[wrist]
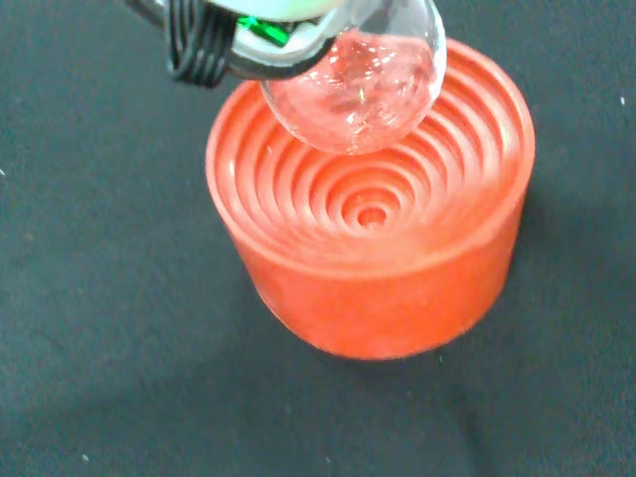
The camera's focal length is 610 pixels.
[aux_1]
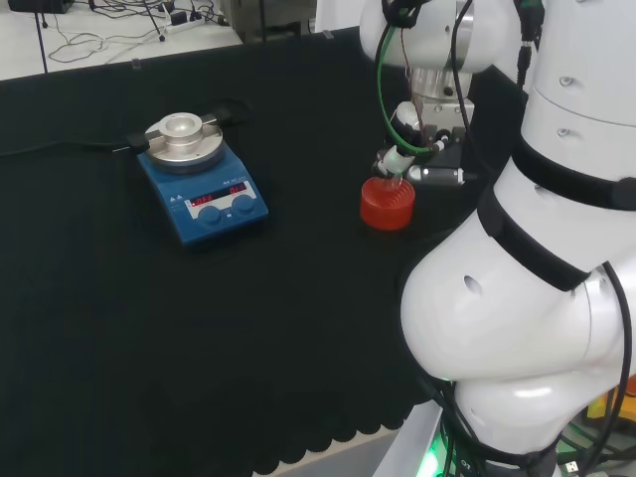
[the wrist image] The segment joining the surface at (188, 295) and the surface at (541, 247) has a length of 12.3 centimetres.
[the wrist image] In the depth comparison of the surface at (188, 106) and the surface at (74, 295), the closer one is the surface at (74, 295).
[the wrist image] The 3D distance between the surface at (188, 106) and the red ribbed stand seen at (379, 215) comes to 11.9 centimetres.
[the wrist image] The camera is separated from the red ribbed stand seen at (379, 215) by 19.5 centimetres.
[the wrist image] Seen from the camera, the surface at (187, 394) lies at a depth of 19.4 centimetres.
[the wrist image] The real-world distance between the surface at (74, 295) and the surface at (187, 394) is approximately 6.2 centimetres.
